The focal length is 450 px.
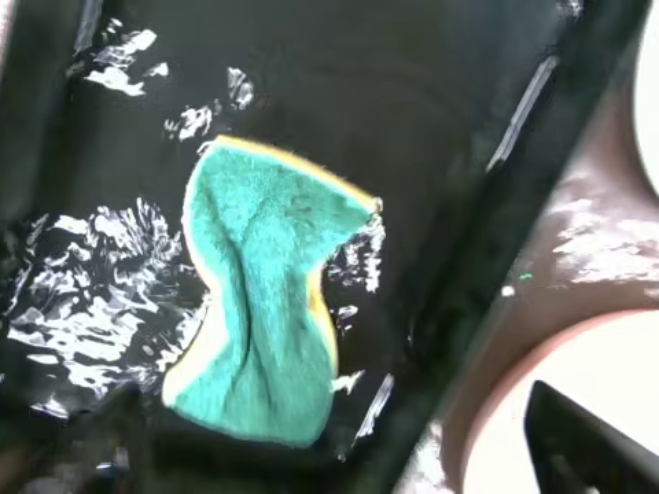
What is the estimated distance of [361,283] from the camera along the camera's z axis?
0.209 m

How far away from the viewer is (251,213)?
17.0 centimetres

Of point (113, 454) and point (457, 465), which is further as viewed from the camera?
point (457, 465)

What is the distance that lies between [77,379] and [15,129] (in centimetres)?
11.1

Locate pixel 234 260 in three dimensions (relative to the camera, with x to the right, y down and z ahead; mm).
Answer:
(-37, 5, 176)

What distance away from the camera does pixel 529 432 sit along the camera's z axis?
0.091 m

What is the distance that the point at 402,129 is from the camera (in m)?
0.193

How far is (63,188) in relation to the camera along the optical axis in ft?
0.582

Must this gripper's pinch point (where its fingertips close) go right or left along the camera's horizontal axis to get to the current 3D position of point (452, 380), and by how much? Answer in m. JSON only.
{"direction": "right", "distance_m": 0.059}

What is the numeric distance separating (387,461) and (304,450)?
4.4 centimetres

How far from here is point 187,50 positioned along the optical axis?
6.73 inches

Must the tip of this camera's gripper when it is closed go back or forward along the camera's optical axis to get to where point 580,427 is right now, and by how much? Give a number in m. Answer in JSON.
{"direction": "back", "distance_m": 0.023}

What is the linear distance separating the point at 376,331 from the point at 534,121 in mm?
122

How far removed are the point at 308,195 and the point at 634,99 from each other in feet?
0.539

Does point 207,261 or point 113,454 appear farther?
point 207,261

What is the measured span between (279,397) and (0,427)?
121 millimetres

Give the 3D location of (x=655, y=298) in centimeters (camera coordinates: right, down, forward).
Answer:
(18.2, 2.9, 24.2)

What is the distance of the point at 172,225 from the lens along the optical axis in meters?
0.188

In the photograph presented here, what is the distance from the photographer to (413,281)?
0.214 meters

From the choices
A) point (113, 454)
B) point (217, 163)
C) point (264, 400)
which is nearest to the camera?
point (113, 454)

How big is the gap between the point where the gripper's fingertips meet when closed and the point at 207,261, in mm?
101

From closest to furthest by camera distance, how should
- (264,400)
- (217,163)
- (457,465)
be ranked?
(217,163) < (264,400) < (457,465)

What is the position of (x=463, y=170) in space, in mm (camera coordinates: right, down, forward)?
(61, -35, 202)

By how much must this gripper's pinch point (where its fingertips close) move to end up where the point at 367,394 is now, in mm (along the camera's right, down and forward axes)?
(18, 41, 132)

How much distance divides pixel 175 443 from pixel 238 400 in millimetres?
53

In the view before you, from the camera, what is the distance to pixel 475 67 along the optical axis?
190 millimetres

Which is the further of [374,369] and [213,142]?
[374,369]
